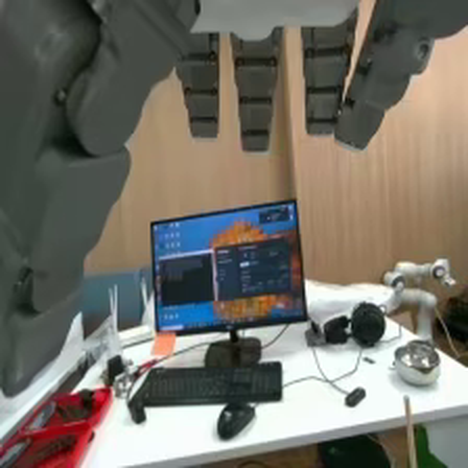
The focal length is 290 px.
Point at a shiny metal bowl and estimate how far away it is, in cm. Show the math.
Position in the image: (418, 362)
Opposite edges: (417, 341), (417, 385)
Size in the image = 385 - 341 = 44 px
Actual size ~ 11.4 cm
Distance = focal length * actual size / size in the image = 290 * 11.4 / 44 = 75.1 cm
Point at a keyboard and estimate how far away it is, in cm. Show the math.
Position in the image: (260, 383)
Opposite edges: (138, 389), (280, 381)
Size in the image = sqrt((280 - 138)**2 + (389 - 381)**2) = 142 px
Actual size ~ 43.7 cm
Distance = focal length * actual size / size in the image = 290 * 43.7 / 142 = 89.2 cm
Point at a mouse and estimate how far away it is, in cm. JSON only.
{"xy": [235, 418], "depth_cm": 68.1}
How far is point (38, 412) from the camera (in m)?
0.84
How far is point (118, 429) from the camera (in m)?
0.75
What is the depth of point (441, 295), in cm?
273.6
